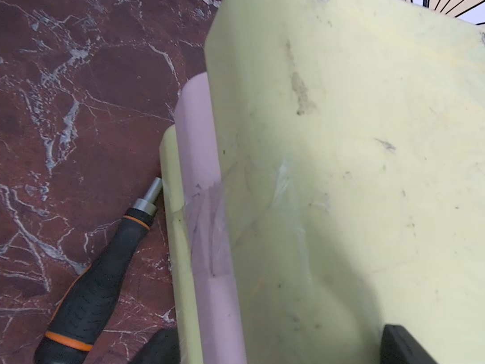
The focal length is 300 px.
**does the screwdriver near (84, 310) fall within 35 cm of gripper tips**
yes

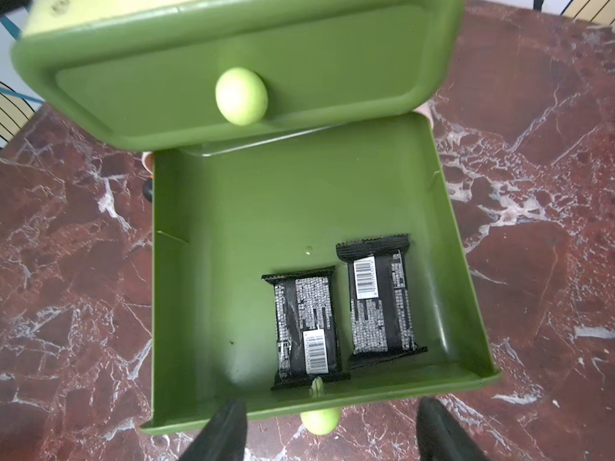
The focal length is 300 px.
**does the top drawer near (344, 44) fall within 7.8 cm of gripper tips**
no

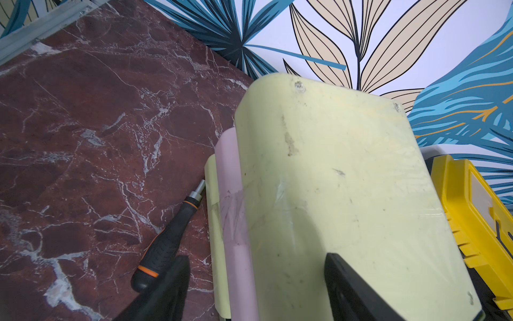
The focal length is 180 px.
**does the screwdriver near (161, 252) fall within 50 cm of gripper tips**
yes

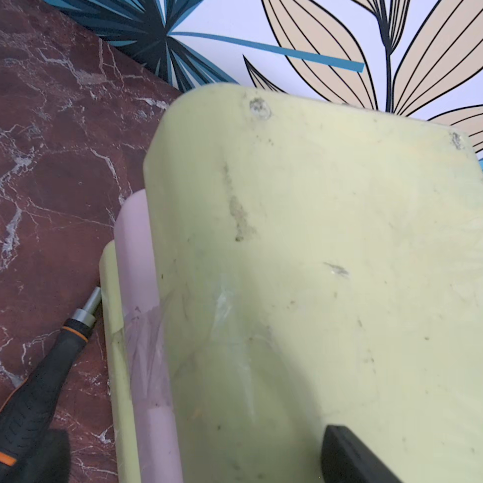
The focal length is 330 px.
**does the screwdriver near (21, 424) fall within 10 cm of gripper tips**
no

